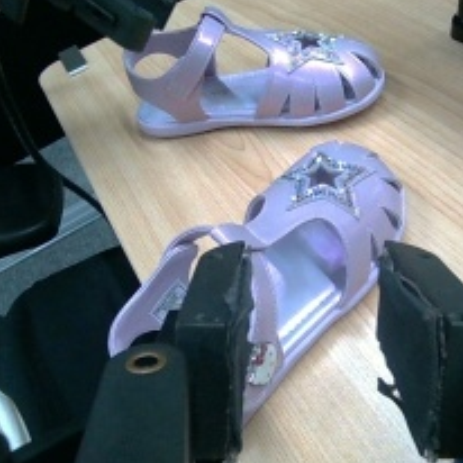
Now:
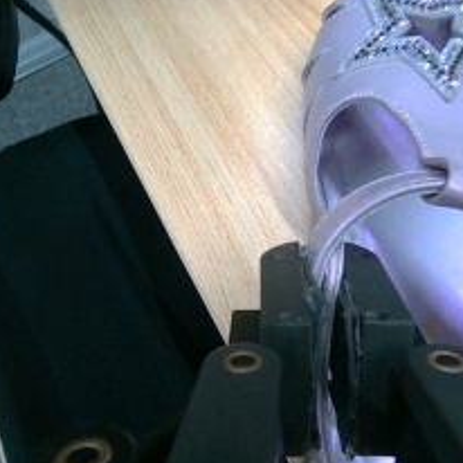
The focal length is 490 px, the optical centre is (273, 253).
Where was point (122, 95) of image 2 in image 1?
[128, 227]
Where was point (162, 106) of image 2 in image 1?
[152, 231]
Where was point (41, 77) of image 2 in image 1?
[83, 233]
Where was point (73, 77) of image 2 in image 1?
[105, 231]
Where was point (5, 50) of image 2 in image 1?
[55, 208]
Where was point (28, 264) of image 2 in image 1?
[63, 349]
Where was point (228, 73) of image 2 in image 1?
[192, 208]
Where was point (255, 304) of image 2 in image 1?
hidden
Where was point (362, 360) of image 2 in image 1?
on the gripper
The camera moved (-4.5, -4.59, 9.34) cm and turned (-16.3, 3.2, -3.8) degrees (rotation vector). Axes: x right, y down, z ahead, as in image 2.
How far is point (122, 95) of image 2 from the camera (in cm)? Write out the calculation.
Same point in image 1: (128, 227)
Lens distortion: small
Without the rotation = (128, 227) rotated by (16.3, -3.2, 3.8) degrees = (95, 68)
Parallax in x = 95 - 122 = -27 px
Pixels from centre = 95 - 273 = -178 px
Depth = (focal length * move right - pixels from centre * move ahead) / parallax = (490 * (-4.5) - (-178) * 9.34) / (-27) = (-2205 - (-1662.52)) / (-27) = -542.48 / (-27) = 20.1 cm
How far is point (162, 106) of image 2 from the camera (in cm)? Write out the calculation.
Same point in image 1: (152, 231)
Lens distortion: small
Without the rotation = (152, 231) rotated by (16.3, -3.2, 3.8) degrees = (121, 74)
Parallax in x = 121 - 162 = -41 px
Pixels from centre = 121 - 273 = -152 px
Depth = (focal length * move right - pixels from centre * move ahead) / parallax = (490 * (-4.5) - (-152) * 9.34) / (-41) = (-2205 - (-1419.68)) / (-41) = -785.32 / (-41) = 19.2 cm
